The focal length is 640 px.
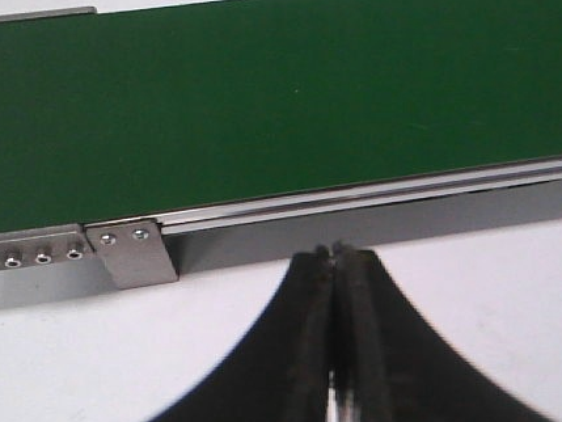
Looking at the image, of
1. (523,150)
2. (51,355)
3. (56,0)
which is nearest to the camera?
(523,150)

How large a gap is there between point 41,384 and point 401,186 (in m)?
0.212

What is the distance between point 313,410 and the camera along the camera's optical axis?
7.6 centimetres

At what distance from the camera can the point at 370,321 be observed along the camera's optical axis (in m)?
0.088

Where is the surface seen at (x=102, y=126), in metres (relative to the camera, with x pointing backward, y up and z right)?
(-0.354, 0.046, -0.096)

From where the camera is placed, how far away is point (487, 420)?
66 mm

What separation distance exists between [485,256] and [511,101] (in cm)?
9.4

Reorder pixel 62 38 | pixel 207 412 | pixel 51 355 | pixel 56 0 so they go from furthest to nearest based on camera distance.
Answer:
pixel 56 0
pixel 62 38
pixel 51 355
pixel 207 412

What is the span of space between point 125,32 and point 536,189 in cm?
27.4

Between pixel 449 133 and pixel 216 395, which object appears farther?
pixel 449 133

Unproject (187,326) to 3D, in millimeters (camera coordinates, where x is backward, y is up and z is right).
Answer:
(-367, -63, -50)

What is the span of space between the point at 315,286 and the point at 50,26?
0.348 m

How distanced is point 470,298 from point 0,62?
0.994 feet

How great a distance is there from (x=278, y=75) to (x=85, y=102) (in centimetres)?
10.8

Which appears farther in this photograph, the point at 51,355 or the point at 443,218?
the point at 443,218

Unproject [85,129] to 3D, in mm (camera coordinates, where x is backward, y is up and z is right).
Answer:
(-354, 45, -105)

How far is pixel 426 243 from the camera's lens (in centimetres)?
38.6

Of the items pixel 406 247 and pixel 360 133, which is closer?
pixel 360 133

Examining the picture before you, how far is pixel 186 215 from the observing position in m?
0.327

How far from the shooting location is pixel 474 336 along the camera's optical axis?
35.5cm

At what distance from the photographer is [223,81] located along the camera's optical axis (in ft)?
1.199

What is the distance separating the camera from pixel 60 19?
0.397 meters

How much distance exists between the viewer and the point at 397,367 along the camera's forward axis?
0.249 feet
